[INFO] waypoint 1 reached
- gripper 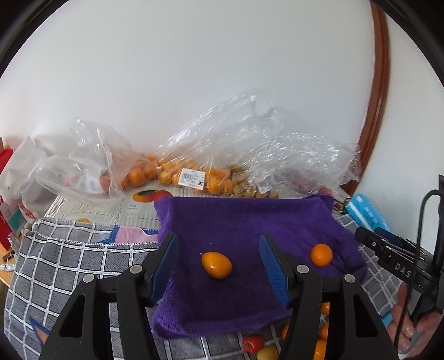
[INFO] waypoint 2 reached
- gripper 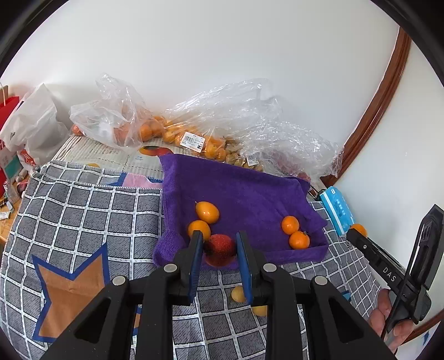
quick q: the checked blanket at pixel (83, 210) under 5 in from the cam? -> no
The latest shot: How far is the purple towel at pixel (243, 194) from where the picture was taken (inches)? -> about 14.2 in
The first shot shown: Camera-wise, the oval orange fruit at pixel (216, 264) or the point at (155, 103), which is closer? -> the oval orange fruit at pixel (216, 264)
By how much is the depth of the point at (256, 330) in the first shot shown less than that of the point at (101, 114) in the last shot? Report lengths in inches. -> 2.4 in
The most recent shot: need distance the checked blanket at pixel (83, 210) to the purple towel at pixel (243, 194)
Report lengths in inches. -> about 12.0 in
